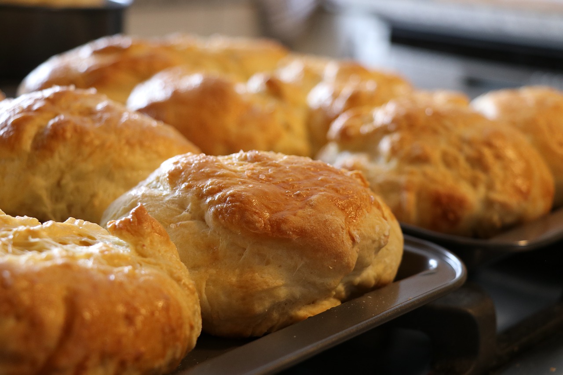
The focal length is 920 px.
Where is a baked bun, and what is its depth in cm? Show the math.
Pixel: (268, 234)
Edges: (111, 205), (399, 261)
Size in the image = sqrt((399 - 111)^2 + (261 - 205)^2) = 293 px
Physical size ≈ 11.0 cm
Depth = focal length * physical size / size in the image = 920 * 11.0 / 293 = 34.5 cm
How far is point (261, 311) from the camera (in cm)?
33.8
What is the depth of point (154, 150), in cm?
39.4
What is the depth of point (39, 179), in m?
0.38
